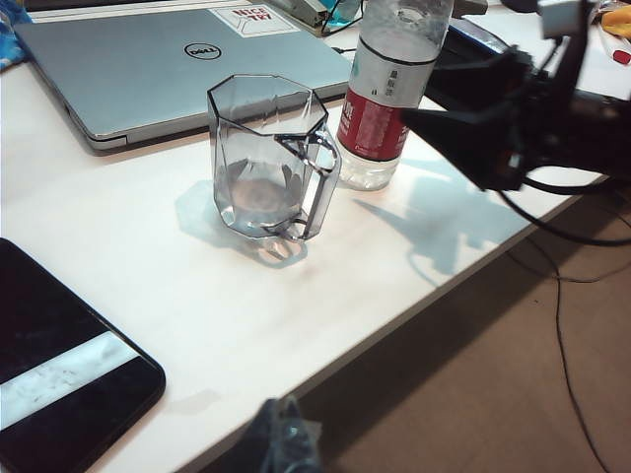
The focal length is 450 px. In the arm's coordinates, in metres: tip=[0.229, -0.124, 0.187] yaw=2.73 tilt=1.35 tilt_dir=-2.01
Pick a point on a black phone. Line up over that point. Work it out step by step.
Black phone: pixel (77, 383)
Where the gripper would land: below the picture
Offset right in the picture: about -0.107 m
Offset up in the picture: about 0.082 m
Picture right, in the arm's axes = (cos(yaw), sin(yaw)) = (cos(2.73), sin(2.73)) = (-0.916, 0.400)
Picture up, in the arm's axes = (-sin(yaw), cos(yaw)) = (-0.400, -0.916)
Move = offset right * picture right + offset up * picture up = -0.107 * (-0.916, 0.400) + 0.082 * (-0.400, -0.916) = (0.065, -0.118) m
Goal = tip + move = (0.229, -0.124) + (0.065, -0.118) = (0.294, -0.242) m
Distance to move = sqrt(0.065^2 + (-0.118)^2) = 0.135 m
Lined up before the move (within 0.02 m)? 0.135 >= 0.02, so no
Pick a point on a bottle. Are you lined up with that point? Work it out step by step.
Bottle: pixel (401, 32)
Where the gripper would land: below the picture
Offset right in the picture: about 0.064 m
Offset up in the picture: about 0.302 m
Picture right, in the arm's axes = (cos(yaw), sin(yaw)) = (cos(2.73), sin(2.73)) = (-0.916, 0.400)
Picture up, in the arm's axes = (-sin(yaw), cos(yaw)) = (-0.400, -0.916)
Move = offset right * picture right + offset up * picture up = 0.064 * (-0.916, 0.400) + 0.302 * (-0.400, -0.916) = (-0.179, -0.251) m
Goal = tip + move = (0.229, -0.124) + (-0.179, -0.251) = (0.050, -0.375) m
Distance to move = sqrt((-0.179)^2 + (-0.251)^2) = 0.308 m
Lined up (within 0.02 m)? 0.308 >= 0.02, so no
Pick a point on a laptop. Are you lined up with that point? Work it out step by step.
Laptop: pixel (132, 76)
Where the gripper would land: below the picture
Offset right in the picture: about -0.173 m
Offset up in the picture: about 0.392 m
Picture right, in the arm's axes = (cos(yaw), sin(yaw)) = (cos(2.73), sin(2.73)) = (-0.916, 0.400)
Picture up, in the arm's axes = (-sin(yaw), cos(yaw)) = (-0.400, -0.916)
Move = offset right * picture right + offset up * picture up = -0.173 * (-0.916, 0.400) + 0.392 * (-0.400, -0.916) = (0.002, -0.428) m
Goal = tip + move = (0.229, -0.124) + (0.002, -0.428) = (0.231, -0.552) m
Distance to move = sqrt(0.002^2 + (-0.428)^2) = 0.428 m
Lined up (within 0.02 m)? 0.428 >= 0.02, so no
